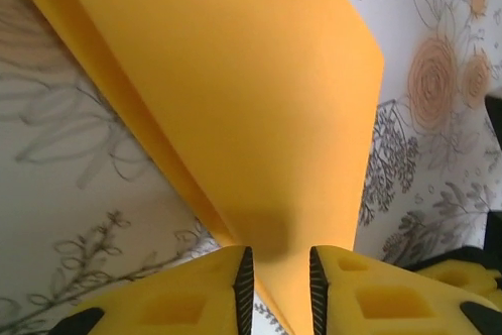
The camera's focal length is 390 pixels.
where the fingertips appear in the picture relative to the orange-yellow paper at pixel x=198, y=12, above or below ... below
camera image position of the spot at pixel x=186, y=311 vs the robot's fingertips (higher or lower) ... lower
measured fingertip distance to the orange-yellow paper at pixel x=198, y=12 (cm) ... 6.2
